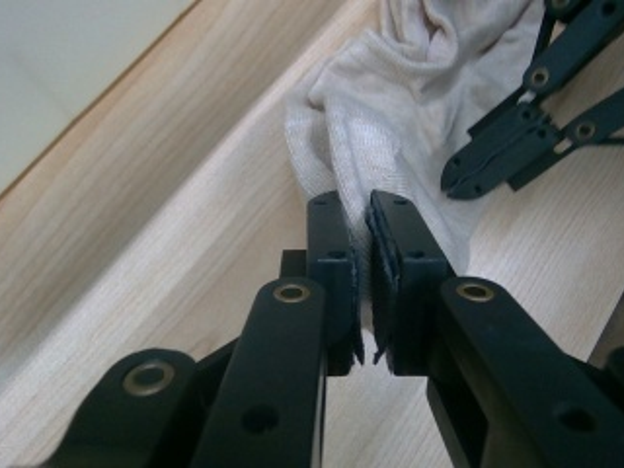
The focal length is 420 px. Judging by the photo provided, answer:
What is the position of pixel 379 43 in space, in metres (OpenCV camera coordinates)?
(0.026, -0.073, 0.162)

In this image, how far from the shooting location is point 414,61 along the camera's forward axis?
0.537ft

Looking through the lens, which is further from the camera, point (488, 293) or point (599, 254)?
point (599, 254)

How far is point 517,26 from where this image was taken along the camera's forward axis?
6.86 inches

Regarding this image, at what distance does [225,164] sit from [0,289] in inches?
3.39

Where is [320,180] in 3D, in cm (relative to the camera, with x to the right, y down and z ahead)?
(0.3, -1.8, 14.2)

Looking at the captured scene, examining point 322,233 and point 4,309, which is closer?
point 322,233

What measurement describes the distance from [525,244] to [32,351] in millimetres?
187

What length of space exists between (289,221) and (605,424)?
12.4 centimetres

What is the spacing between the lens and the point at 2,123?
0.123m

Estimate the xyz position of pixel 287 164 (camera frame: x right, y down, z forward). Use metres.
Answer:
(-0.009, -0.027, 0.165)

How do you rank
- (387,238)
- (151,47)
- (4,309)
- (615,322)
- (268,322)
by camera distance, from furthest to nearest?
1. (615,322)
2. (151,47)
3. (4,309)
4. (387,238)
5. (268,322)

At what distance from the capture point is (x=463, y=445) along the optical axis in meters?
0.066

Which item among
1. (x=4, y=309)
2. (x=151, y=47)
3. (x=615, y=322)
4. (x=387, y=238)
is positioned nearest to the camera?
(x=387, y=238)

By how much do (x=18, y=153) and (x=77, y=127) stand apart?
0.024 metres

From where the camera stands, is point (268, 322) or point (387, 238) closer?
point (268, 322)

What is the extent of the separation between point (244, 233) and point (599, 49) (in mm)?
128

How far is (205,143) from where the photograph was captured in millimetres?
162

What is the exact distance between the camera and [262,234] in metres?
0.159

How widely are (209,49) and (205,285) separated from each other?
9.3 cm

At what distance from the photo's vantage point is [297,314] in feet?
0.228

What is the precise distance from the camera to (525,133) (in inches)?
5.28

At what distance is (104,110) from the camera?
16.0 cm
